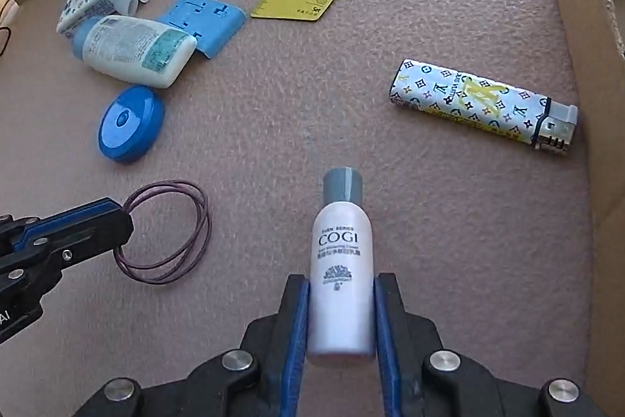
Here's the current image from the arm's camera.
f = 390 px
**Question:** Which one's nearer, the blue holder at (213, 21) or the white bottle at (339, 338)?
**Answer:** the white bottle

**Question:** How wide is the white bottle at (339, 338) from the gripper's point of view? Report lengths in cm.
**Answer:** 1.9 centimetres

